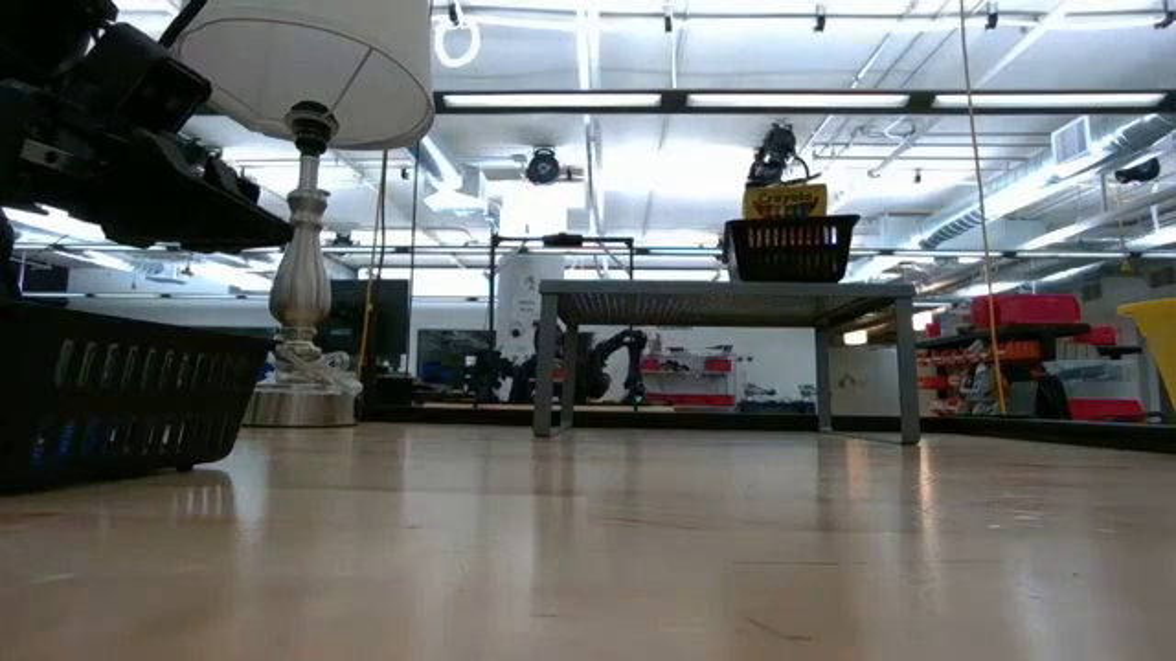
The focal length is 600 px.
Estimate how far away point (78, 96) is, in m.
0.329
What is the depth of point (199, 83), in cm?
37.0
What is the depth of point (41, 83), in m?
0.357
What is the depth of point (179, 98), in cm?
36.4
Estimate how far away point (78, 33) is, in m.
0.358
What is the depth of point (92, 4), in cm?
36.1
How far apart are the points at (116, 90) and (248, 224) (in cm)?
9.9
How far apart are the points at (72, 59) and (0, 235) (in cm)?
13.9
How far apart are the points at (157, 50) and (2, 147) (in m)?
0.106
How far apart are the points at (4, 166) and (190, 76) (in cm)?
12.8
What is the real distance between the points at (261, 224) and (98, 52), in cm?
12.5
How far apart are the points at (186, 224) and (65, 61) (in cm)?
13.8
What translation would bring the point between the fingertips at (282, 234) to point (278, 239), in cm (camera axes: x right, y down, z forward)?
-0.7, 0.2, 1.0
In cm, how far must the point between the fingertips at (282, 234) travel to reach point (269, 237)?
1.4
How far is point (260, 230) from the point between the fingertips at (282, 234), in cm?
1.6
